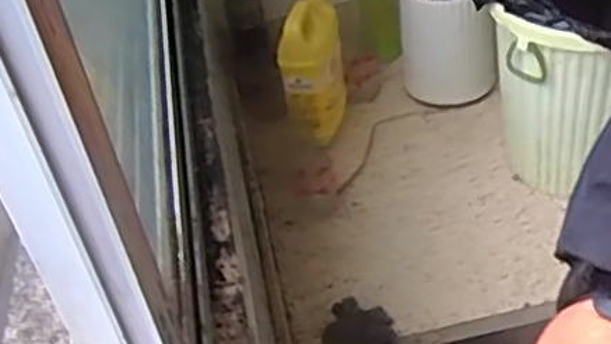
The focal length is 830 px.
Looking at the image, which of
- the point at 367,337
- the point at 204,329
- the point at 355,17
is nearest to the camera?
the point at 204,329

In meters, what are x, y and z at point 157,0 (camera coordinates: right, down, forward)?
(-0.151, -0.175, 0.846)

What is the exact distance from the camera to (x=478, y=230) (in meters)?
1.21

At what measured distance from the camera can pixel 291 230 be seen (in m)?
1.28

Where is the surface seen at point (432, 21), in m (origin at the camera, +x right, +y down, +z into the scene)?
(0.215, -0.254, 1.401)

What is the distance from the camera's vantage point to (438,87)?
4.772ft

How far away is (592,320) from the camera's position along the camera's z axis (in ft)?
0.93

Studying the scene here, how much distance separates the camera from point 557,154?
115.4 centimetres

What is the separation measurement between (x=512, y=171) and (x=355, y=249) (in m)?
0.29

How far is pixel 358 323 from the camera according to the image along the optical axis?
1.04 metres

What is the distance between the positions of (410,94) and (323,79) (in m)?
0.23

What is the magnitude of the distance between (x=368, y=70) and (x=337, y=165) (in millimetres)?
237

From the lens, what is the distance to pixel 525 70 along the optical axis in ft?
3.61

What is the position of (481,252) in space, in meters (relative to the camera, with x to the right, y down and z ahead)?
(0.248, 0.113, 1.172)

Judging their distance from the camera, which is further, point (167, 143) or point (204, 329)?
point (167, 143)

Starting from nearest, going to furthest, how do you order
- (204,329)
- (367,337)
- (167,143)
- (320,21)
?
(204,329) < (167,143) < (367,337) < (320,21)

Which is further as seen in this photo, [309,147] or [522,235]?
[309,147]

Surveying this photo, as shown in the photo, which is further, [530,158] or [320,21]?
[320,21]

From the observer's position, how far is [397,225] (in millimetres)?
1251

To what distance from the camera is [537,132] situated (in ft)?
3.82

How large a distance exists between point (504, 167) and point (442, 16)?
0.27 meters

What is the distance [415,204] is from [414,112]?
0.820 feet

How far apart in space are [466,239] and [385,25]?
0.59 m
